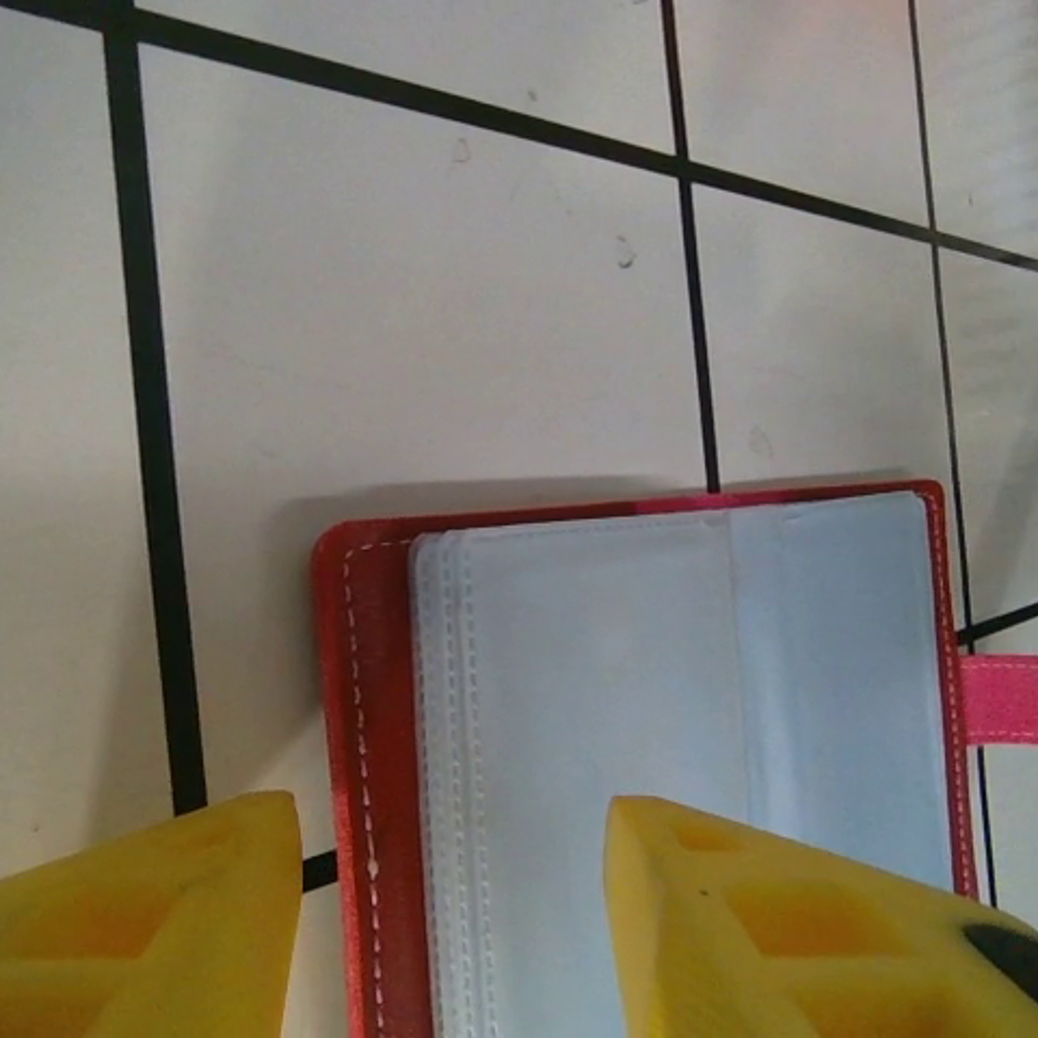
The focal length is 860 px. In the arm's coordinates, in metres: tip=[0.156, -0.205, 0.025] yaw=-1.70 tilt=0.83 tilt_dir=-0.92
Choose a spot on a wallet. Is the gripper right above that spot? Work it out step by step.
Wallet: at (740, 658)
Going straight down, the gripper lands at: (404, 819)
Offset right in the image ≈ 0.067 m
Offset up in the image ≈ 0.016 m
Image right, in the arm's axes = (cos(yaw), sin(yaw)) = (cos(-1.70), sin(-1.70)) = (-0.129, -0.992)
Image up, in the arm's axes = (-sin(yaw), cos(yaw)) = (0.992, -0.129)
Move = offset right × image right + offset up × image up = 0.067 × (-0.129, -0.992) + 0.016 × (0.992, -0.129) = (0.007, -0.069) m
Target = tip + move = (0.156, -0.205) + (0.007, -0.069) = (0.163, -0.274) m
Distance to move = √(0.007² + (-0.069)²) = 0.069 m
Lined up (within 0.02 m)? 0.069 ≥ 0.02, so no
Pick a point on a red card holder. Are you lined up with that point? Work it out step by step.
Red card holder: at (995, 697)
Going straight down, the gripper lands at: (404, 819)
Offset right in the image ≈ 0.162 m
Offset up in the image ≈ 0.003 m
Image right, in the arm's axes = (cos(yaw), sin(yaw)) = (cos(-1.70), sin(-1.70)) = (-0.129, -0.992)
Image up, in the arm's axes = (-sin(yaw), cos(yaw)) = (0.992, -0.129)
Move = offset right × image right + offset up × image up = 0.162 × (-0.129, -0.992) + 0.003 × (0.992, -0.129) = (-0.018, -0.161) m
Target = tip + move = (0.156, -0.205) + (-0.018, -0.161) = (0.138, -0.366) m
Distance to move = √((-0.018)² + (-0.161)²) = 0.162 m
Lined up (within 0.02 m)? 0.162 ≥ 0.02, so no
